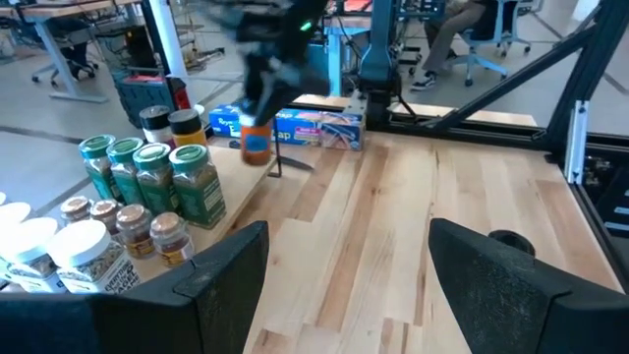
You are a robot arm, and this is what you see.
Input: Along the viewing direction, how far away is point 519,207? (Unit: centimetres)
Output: 52 cm
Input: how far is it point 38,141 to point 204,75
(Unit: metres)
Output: 1.82 m
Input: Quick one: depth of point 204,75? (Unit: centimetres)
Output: 385 cm
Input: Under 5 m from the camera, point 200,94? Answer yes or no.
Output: yes
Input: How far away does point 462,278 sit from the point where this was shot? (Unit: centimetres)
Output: 9 cm
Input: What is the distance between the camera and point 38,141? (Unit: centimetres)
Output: 262 cm
